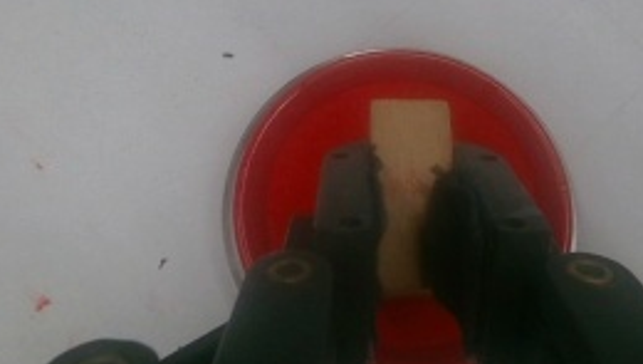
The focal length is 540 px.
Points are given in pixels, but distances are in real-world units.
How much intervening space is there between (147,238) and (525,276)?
0.301 ft

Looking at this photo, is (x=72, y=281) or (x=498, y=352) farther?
(x=72, y=281)

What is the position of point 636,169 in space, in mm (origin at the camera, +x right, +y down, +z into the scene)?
(83, -3, 134)

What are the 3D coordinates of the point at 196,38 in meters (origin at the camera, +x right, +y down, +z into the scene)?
(-0.034, -0.039, 0.148)

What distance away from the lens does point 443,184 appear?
91mm

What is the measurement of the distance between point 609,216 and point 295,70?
90 millimetres

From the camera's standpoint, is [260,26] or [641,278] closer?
[641,278]

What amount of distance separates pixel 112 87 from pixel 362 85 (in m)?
0.066

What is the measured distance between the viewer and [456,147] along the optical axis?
0.317 ft

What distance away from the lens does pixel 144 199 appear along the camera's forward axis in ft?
0.445

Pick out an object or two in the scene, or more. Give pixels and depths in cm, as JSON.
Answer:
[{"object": "round dish", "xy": [305, 132], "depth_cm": 12.6}, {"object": "tan wooden block", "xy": [406, 154], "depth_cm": 9.6}]

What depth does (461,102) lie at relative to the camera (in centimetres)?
12.6

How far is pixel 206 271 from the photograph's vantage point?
0.426 feet

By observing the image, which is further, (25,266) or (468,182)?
(25,266)

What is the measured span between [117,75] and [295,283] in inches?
3.88

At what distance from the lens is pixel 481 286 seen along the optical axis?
7.7cm

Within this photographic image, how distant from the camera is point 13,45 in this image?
149mm

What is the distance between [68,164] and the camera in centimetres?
13.9
